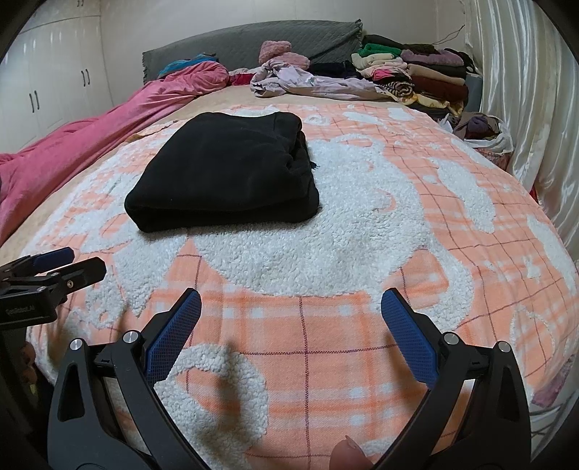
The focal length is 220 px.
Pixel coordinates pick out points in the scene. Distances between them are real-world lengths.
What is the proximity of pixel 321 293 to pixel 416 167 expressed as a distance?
244 mm

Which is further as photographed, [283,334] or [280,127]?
[280,127]

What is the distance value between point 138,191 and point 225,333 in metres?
0.164

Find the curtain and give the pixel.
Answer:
(525, 90)

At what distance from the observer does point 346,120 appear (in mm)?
461

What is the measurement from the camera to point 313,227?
0.191 meters

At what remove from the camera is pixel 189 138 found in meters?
0.256

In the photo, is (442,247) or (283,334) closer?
(283,334)

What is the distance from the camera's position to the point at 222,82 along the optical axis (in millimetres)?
1358

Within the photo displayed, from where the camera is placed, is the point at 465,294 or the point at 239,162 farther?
the point at 239,162

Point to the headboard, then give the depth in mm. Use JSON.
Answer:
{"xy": [253, 40], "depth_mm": 1431}

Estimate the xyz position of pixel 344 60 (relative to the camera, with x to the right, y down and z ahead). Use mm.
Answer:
(464, -1417, 1432)

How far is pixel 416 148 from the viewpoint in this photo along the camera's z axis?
0.336 metres

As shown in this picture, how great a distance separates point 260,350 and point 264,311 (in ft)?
0.091

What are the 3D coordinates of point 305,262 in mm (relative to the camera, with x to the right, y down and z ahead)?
(13, 24, 167)

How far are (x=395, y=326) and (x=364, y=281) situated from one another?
0.061m

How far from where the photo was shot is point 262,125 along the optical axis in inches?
10.65

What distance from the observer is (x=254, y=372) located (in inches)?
4.54

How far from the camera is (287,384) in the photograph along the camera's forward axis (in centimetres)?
11.0
